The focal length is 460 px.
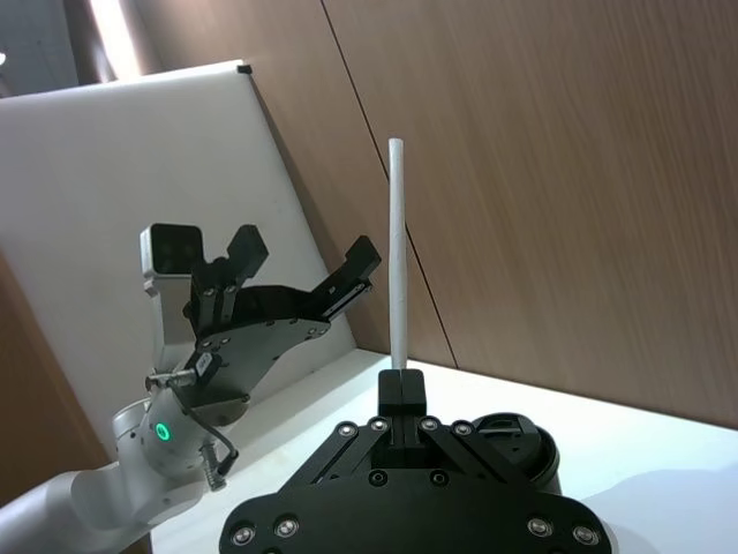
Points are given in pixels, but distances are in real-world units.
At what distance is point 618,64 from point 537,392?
410 mm

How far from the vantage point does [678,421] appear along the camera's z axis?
0.46 m

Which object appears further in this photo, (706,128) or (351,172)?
(351,172)

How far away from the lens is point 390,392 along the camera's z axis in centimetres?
16.2

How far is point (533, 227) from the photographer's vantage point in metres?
0.52

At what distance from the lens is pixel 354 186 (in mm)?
806

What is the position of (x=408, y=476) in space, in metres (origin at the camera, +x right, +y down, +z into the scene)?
(0.010, 0.051, 0.115)

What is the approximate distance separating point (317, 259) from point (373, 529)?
95.1 cm

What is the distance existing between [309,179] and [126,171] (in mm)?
340

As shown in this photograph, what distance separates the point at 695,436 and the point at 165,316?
0.49 m

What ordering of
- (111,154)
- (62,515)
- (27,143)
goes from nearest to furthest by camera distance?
(62,515) < (27,143) < (111,154)

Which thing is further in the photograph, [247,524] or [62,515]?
[62,515]

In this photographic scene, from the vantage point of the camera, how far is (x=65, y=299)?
764 millimetres

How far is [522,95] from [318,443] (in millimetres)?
561

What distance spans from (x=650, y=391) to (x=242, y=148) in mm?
833

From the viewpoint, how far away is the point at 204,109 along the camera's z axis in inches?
35.59

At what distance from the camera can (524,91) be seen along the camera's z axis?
459 millimetres

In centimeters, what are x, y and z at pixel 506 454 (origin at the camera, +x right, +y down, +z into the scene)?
(10.3, 13.5, 34.3)

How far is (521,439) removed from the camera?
0.35 m

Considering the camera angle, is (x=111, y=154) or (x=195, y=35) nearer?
(x=111, y=154)

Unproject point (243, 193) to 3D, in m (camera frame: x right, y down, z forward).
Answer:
(-0.266, -0.175, 0.945)

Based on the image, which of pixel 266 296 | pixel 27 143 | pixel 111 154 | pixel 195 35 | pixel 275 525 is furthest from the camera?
pixel 195 35

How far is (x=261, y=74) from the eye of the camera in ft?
3.01
